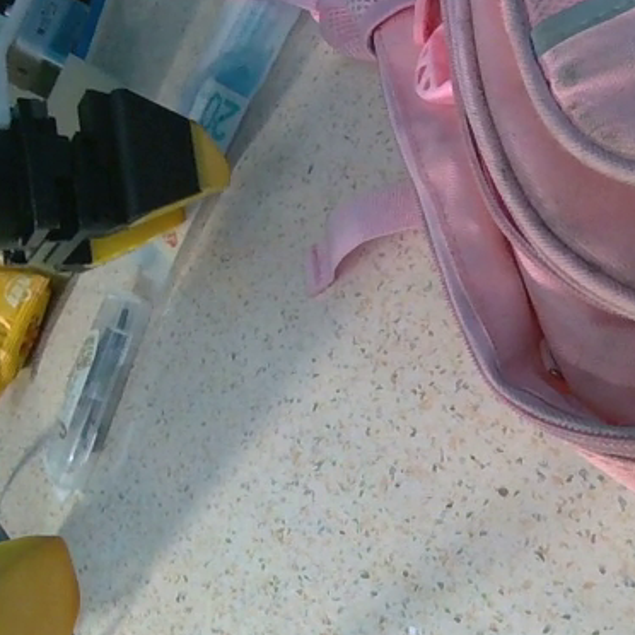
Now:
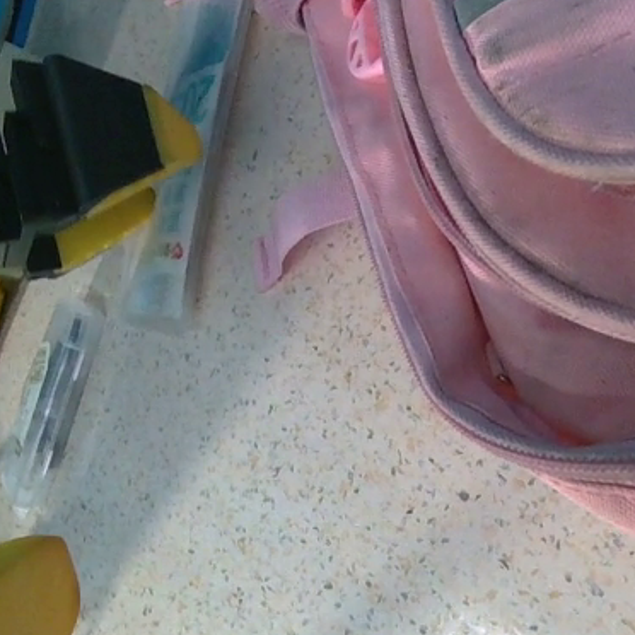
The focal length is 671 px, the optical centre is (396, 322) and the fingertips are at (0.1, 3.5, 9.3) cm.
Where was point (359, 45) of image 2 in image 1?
[427, 69]
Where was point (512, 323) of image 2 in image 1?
[567, 321]
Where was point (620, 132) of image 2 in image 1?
out of view
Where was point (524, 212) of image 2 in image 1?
[586, 219]
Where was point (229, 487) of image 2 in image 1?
[270, 479]
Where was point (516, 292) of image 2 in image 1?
[574, 291]
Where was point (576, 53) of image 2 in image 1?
out of view
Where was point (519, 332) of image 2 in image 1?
[574, 329]
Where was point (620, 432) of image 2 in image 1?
out of view
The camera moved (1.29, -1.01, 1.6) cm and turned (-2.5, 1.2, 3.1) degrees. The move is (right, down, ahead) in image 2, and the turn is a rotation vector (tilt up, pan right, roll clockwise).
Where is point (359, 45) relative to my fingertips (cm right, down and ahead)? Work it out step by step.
Match in image 1: (427, 69)
Lens distortion: small
Corrected for the turn = (427, 69) rotated by (2.5, -1.2, -3.1) degrees = (399, 34)
Parallax in x = 399 − 359 = 40 px
Pixels from centre = 399 − 396 = 3 px
Depth = (focal length × move right − pixels from centre × move ahead) / parallax = (671 × 1.29 − 3 × 1.6) / 40 = (865.59 − 4.8) / 40 = 860.79 / 40 = 21.5 cm
Right of the camera = (x − centre x) × depth / focal length = (359 − 396) × 21.5 / 671 = -1.2 cm
Down from the camera = (y − centre y) × depth / focal length = (45 − 322) × 21.5 / 671 = -8.9 cm
Offset = (right, down, depth) − fingertips = (-1.2, -8.9, 21.5) − (0.1, 3.5, 9.3) = (-1.3, -12.4, 12.2) cm
Between the fingers? no
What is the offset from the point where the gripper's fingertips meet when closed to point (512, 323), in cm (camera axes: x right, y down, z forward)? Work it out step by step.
Match in image 1: (567, 321)
Lens distortion: small
Corrected for the turn = (567, 321) rotated by (2.5, -1.2, -3.1) degrees = (551, 283)
Parallax in y = 283 − 323 = -40 px
Pixels from centre = 283 − 322 = -39 px
Depth = (focal length × move down − pixels from centre × move ahead) / parallax = (671 × (-1.01) − (-39) × 1.6) / (-40) = (-677.71 − (-62.4)) / (-40) = -615.31 / (-40) = 15.4 cm
Right of the camera = (x − centre x) × depth / focal length = (512 − 396) × 15.4 / 671 = 2.7 cm
Down from the camera = (y − centre y) × depth / focal length = (323 − 322) × 15.4 / 671 = 0.0 cm
Offset = (right, down, depth) − fingertips = (2.7, 0.0, 15.4) − (0.1, 3.5, 9.3) = (2.6, -3.5, 6.1) cm
Between the fingers? no
